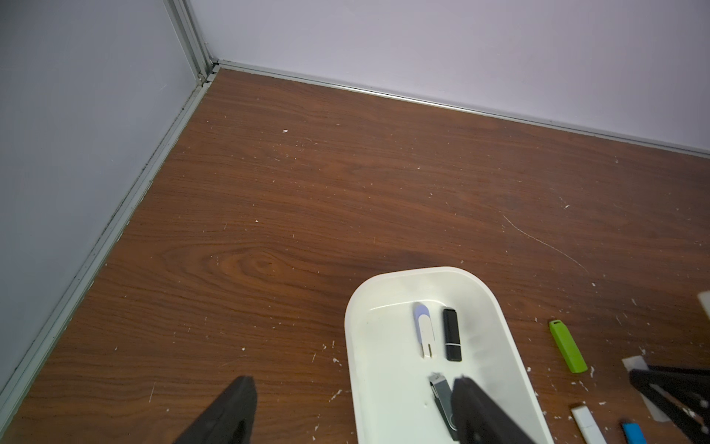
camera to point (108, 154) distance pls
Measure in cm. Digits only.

34.6

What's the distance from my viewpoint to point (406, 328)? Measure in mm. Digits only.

303

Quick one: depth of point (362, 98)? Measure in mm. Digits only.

505

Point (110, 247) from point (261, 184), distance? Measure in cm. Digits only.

20.1

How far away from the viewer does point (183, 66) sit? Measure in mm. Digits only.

463

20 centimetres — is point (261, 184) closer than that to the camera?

no

